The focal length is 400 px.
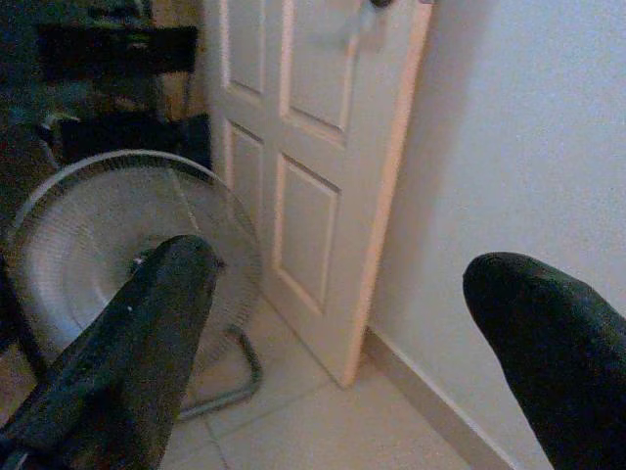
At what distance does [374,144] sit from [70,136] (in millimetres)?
754

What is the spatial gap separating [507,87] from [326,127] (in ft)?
1.02

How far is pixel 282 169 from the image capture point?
907mm

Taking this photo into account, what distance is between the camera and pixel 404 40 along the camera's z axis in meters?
0.56

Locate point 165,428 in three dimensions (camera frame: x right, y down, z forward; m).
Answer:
(-0.028, 0.037, 0.075)

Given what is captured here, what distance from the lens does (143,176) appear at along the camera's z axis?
2.304 feet

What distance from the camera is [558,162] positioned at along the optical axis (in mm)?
540

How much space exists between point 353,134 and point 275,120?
25.4 centimetres

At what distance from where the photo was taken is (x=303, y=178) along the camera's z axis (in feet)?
2.78

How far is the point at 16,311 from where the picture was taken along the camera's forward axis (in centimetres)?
57.8

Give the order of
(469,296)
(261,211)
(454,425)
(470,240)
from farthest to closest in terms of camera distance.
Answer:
1. (261,211)
2. (454,425)
3. (470,240)
4. (469,296)

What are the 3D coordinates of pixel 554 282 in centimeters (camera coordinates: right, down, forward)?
(4.6, 1.0, 7.7)

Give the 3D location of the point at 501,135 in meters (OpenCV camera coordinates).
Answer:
(0.281, -0.143, 0.595)

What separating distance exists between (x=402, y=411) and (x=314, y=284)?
1.127ft

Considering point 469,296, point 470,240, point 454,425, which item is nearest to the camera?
point 469,296

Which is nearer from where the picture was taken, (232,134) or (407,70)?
(407,70)

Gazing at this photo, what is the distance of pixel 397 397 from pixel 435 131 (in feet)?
1.97

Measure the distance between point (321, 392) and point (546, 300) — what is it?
2.986 ft

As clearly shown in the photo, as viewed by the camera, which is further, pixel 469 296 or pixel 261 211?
pixel 261 211

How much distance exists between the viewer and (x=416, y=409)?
89.3 centimetres

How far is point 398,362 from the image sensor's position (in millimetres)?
916

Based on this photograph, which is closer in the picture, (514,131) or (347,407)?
(514,131)

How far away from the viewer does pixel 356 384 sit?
3.065 feet
